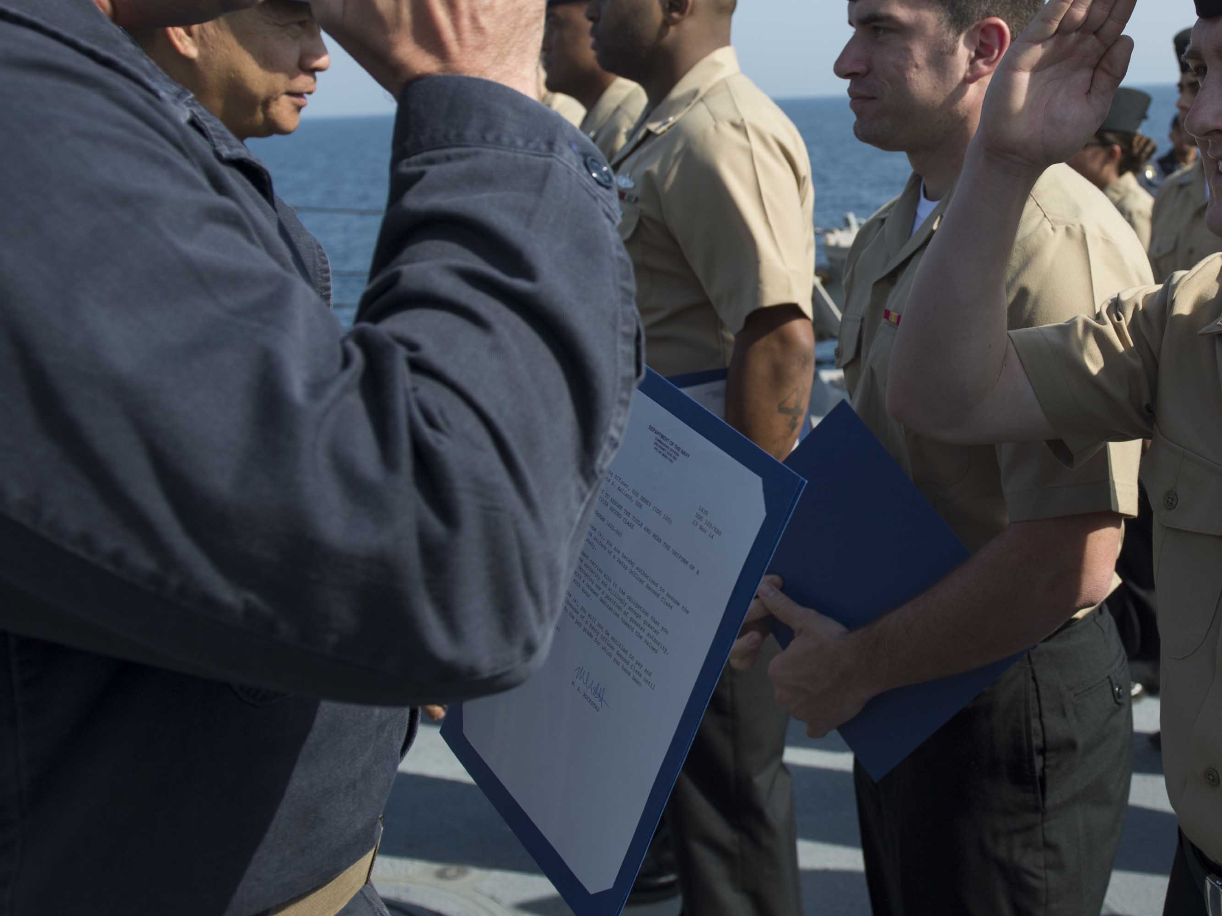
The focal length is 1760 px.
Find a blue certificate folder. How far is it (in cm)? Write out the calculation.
Position in the image: (714, 661)
Endpoints: (562, 896), (753, 448)
Apparent span = sqrt((753 - 562)^2 + (896 - 448)^2) = 487 px
Actual span ≈ 28.2 cm
Distance from the camera = focal length * actual span / apparent span = 1760 * 28.2 / 487 = 101.9 cm
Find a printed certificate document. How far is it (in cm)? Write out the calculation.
Position in the image: (630, 652)
Endpoints: (545, 870), (719, 421)
Apparent span = sqrt((719 - 545)^2 + (870 - 421)^2) = 482 px
Actual span ≈ 28.7 cm
Distance from the camera = focal length * actual span / apparent span = 1760 * 28.7 / 482 = 104.8 cm
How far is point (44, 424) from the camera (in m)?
0.676
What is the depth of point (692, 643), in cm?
100.7
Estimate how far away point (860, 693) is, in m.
1.342
